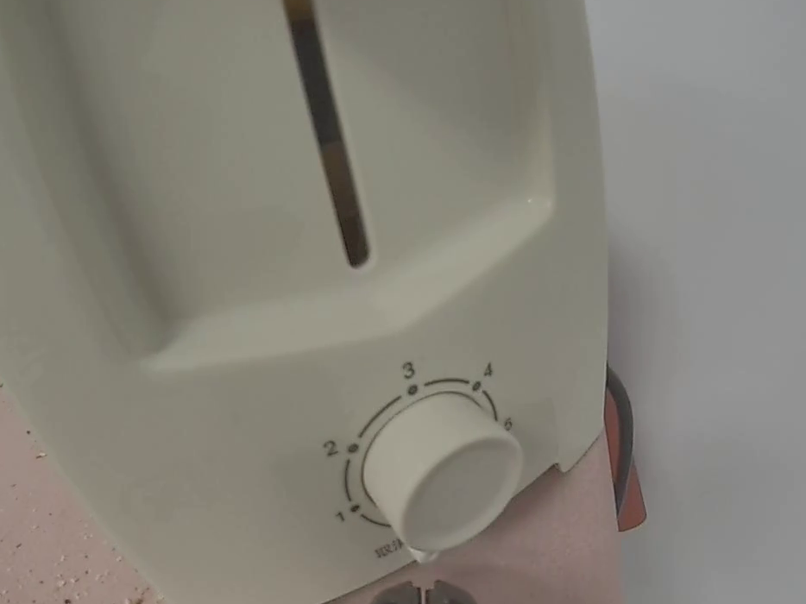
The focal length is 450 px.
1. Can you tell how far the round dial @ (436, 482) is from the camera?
roughly 79 millimeters
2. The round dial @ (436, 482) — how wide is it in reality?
roughly 27 millimeters
